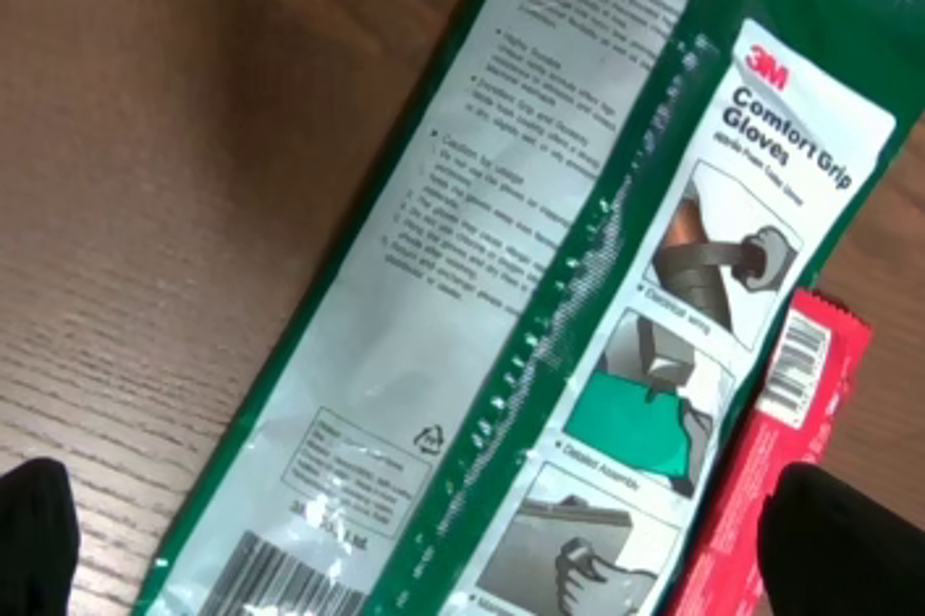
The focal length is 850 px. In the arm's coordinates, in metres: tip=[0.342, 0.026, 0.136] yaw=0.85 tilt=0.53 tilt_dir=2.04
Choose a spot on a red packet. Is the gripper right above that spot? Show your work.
Red packet: at (821, 339)
Going straight down, the gripper lands at: (302, 349)
Error right in the image ≈ 0.157 m
Error up in the image ≈ 0.000 m
Image right, in the arm's axes = (cos(yaw), sin(yaw)) = (cos(0.85), sin(0.85)) = (0.660, 0.751)
Image up, in the arm's axes = (-sin(yaw), cos(yaw)) = (-0.751, 0.660)
Move = error right * image right + error up * image up = 0.157 * (0.660, 0.751) + 0.000 * (-0.751, 0.660) = (0.104, 0.118) m
Goal = tip + move = (0.342, 0.026) + (0.104, 0.118) = (0.446, 0.144) m
Length of the move = sqrt(0.104^2 + 0.118^2) = 0.157 m
Lined up (within 0.02 m)? 0.157 >= 0.02, so no
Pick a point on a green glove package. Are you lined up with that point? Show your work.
Green glove package: at (706, 38)
Going straight down, the gripper lands at: (302, 349)
Error right in the image ≈ 0.113 m
Error up in the image ≈ 0.088 m
Image right, in the arm's axes = (cos(yaw), sin(yaw)) = (cos(0.85), sin(0.85)) = (0.660, 0.751)
Image up, in the arm's axes = (-sin(yaw), cos(yaw)) = (-0.751, 0.660)
Move = error right * image right + error up * image up = 0.113 * (0.660, 0.751) + 0.088 * (-0.751, 0.660) = (0.008, 0.143) m
Goal = tip + move = (0.342, 0.026) + (0.008, 0.143) = (0.350, 0.169) m
Length of the move = sqrt(0.008^2 + 0.143^2) = 0.143 m
Lined up (within 0.02 m)? 0.143 >= 0.02, so no
